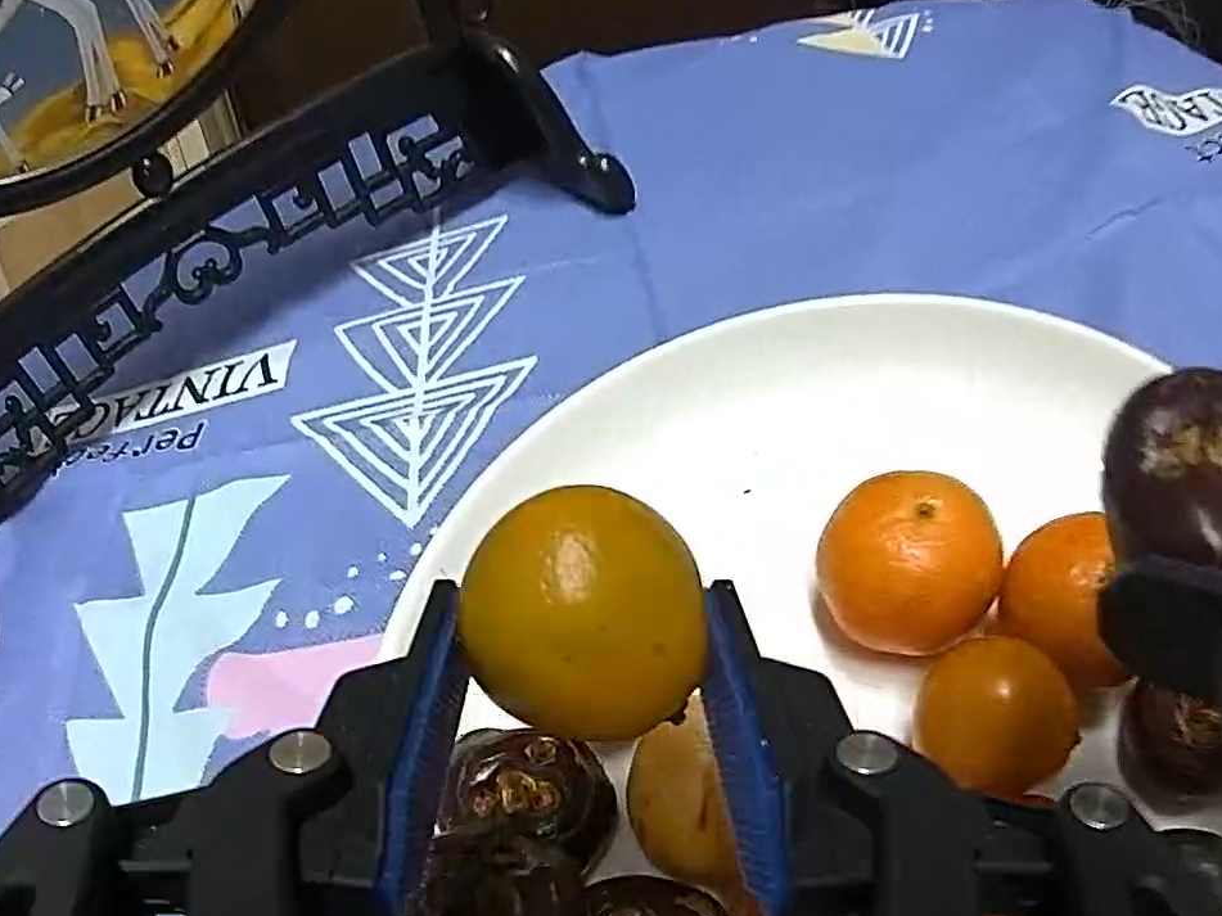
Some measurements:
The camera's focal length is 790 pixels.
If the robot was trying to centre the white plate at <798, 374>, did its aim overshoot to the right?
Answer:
no
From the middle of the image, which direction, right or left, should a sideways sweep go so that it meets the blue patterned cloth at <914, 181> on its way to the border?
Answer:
right
